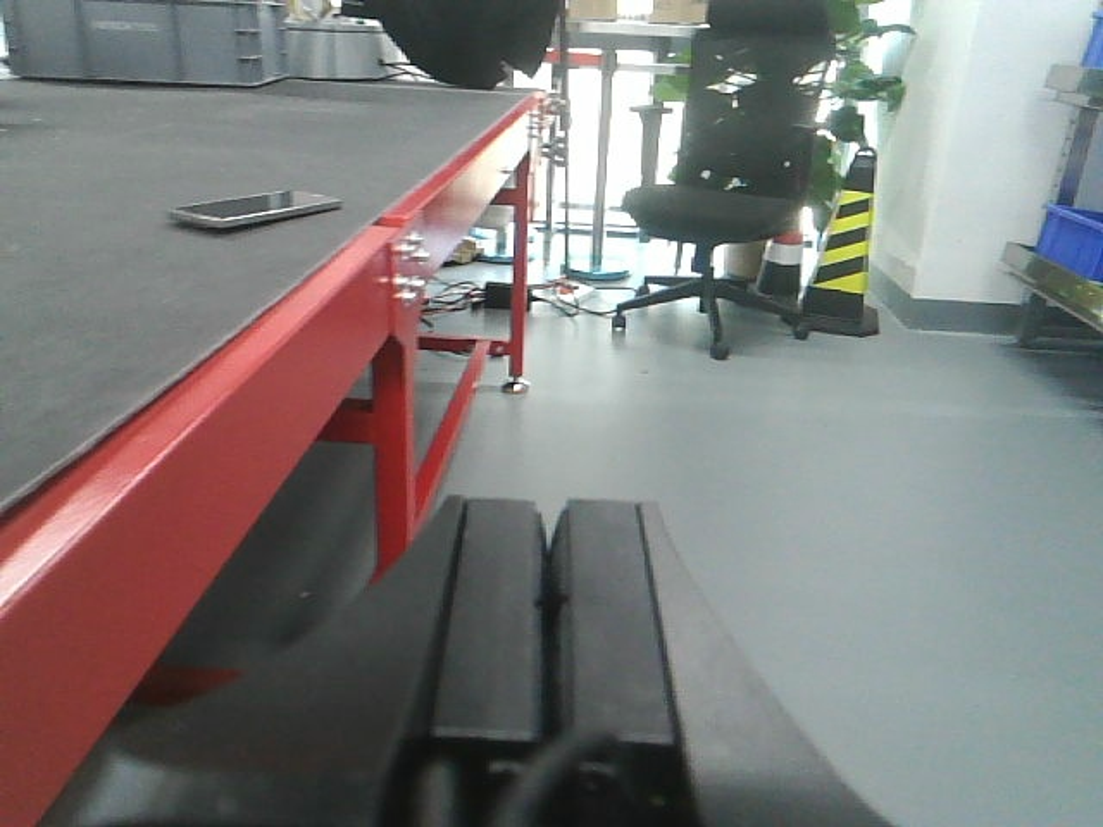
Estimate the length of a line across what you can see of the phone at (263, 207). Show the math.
Real span ≈ 16.0 cm
Edge pixels: (177, 221), (331, 197)
Apparent span = √((331 − 177)² + (221 − 197)²) = 156 px
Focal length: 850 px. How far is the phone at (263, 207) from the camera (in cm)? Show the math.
Distance = focal length × real span ÷ apparent span = 850 × 16.0 ÷ 156 = 87.2 cm
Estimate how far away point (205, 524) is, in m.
0.435
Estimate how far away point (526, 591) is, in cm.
10.0
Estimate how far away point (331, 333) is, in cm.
61.6
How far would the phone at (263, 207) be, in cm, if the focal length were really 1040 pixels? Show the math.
Distance = focal length × real span ÷ apparent span = 1040 × 16.0 ÷ 156 = 106.7 cm
